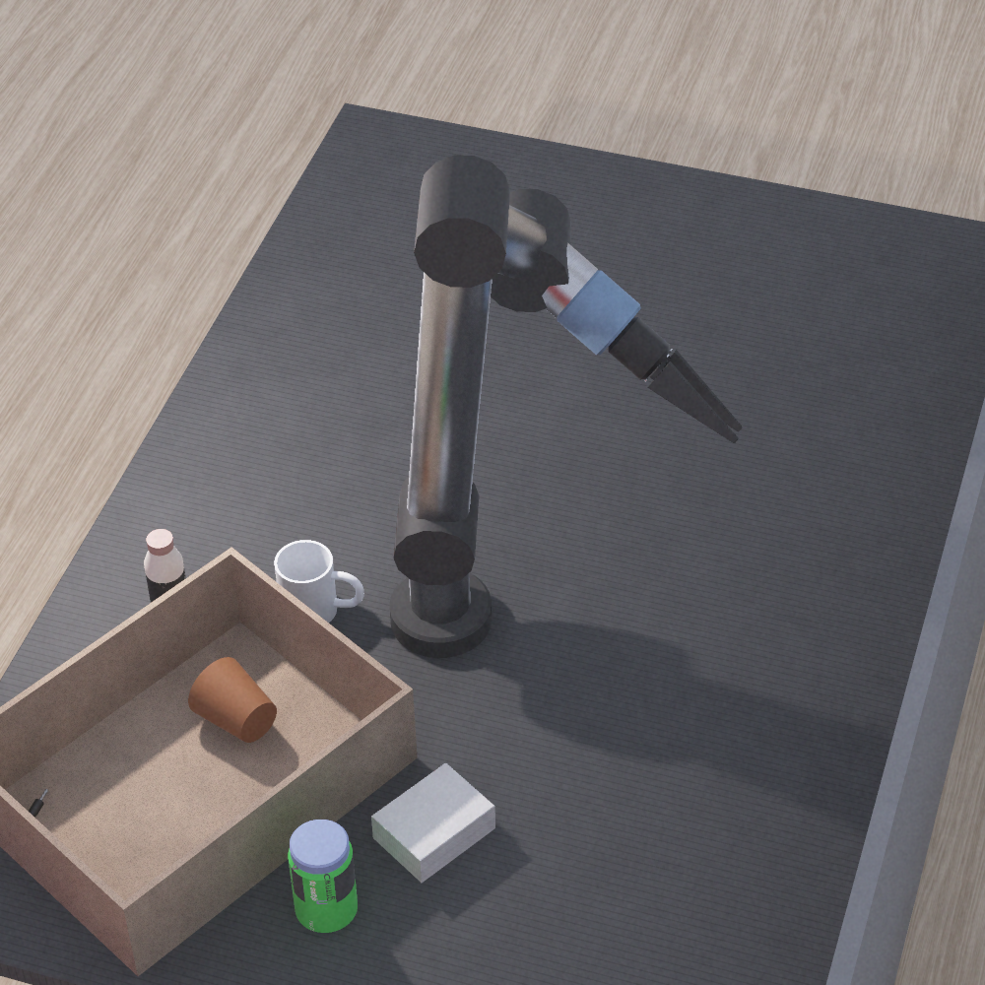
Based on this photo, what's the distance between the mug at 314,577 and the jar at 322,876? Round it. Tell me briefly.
I get 49 centimeters.
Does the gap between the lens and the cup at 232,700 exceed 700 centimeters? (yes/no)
no
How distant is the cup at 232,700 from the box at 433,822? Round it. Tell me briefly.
Best guess: 27 centimeters.
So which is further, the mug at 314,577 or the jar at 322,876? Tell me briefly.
The mug lies farther out.
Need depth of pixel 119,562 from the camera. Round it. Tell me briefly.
Close to 298 centimeters.
